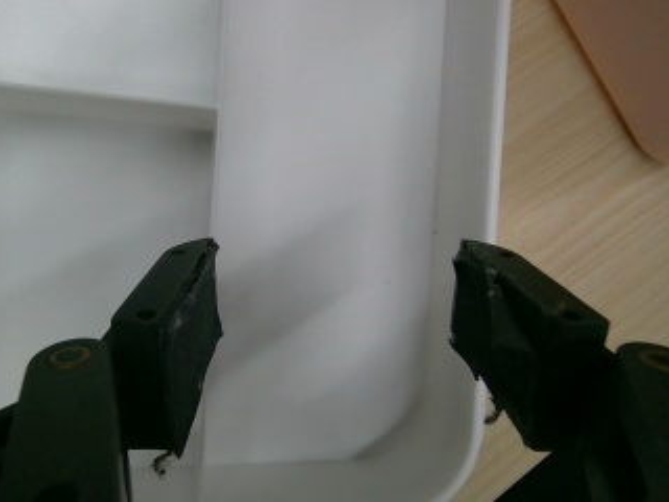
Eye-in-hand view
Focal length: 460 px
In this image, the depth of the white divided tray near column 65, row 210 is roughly 0.127 m.
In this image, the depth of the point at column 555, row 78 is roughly 0.171 m.
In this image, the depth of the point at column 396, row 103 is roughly 0.154 m.
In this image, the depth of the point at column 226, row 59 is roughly 0.138 m.
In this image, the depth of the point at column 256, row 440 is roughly 0.145 m.
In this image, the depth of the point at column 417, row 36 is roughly 0.156 m.
